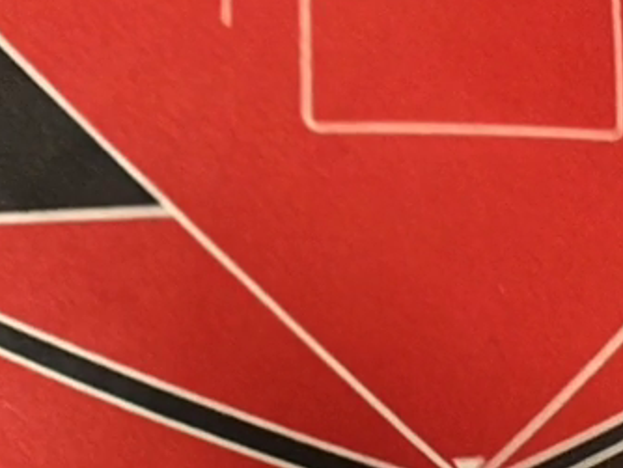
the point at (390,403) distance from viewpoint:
8.7 cm
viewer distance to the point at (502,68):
8.2 cm
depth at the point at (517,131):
8.3 cm
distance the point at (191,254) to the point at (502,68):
4.9 cm
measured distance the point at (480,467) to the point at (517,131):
4.9 cm
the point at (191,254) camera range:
8.4 cm
